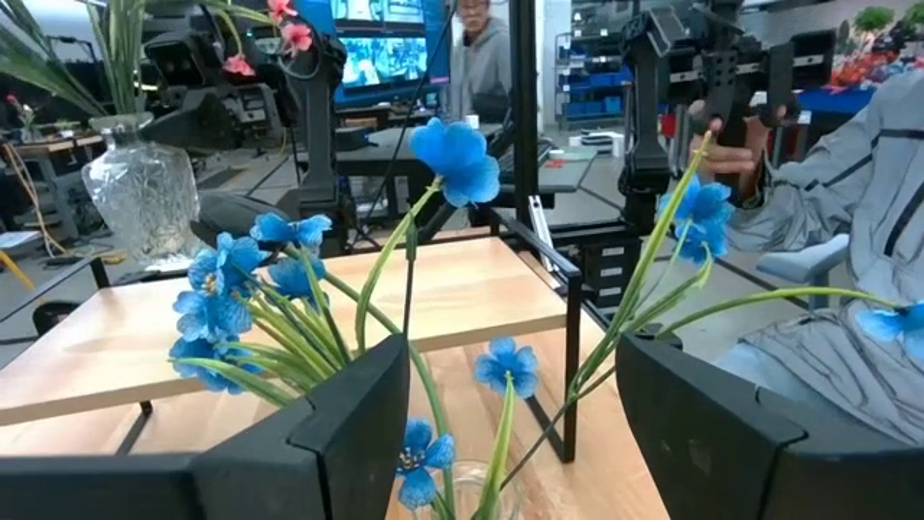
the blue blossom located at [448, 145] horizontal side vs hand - Left.
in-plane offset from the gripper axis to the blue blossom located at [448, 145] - Left by 0.7 inches, up by 1.5 inches.
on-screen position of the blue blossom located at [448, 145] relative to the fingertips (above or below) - Above.
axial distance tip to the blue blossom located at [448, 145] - 3.1 inches.
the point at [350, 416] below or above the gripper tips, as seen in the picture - Below.
